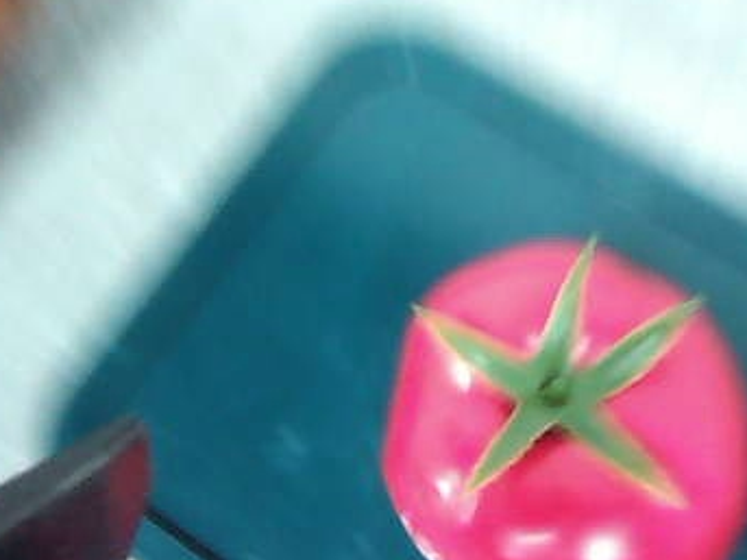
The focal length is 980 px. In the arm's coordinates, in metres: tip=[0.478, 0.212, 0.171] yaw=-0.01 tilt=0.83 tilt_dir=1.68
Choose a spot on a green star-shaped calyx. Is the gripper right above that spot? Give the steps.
Green star-shaped calyx: at (558, 382)
Going straight down, the gripper lands at: (554, 527)
Gap right in the image ≈ 0.001 m
Gap up in the image ≈ 0.025 m
Image right, in the arm's axes = (cos(yaw), sin(yaw)) = (cos(-0.01), sin(-0.01)) = (1.000, -0.010)
Image up, in the arm's axes = (-sin(yaw), cos(yaw)) = (0.010, 1.000)
Move = gap right × image right + gap up × image up = 0.001 × (1.000, -0.010) + 0.025 × (0.010, 1.000) = (0.001, 0.025) m
Goal = tip + move = (0.478, 0.212) + (0.001, 0.025) = (0.479, 0.237) m
Length of the move = √(0.001² + 0.025²) = 0.025 m
Lined up (within 0.02 m)? 0.025 ≥ 0.02, so no
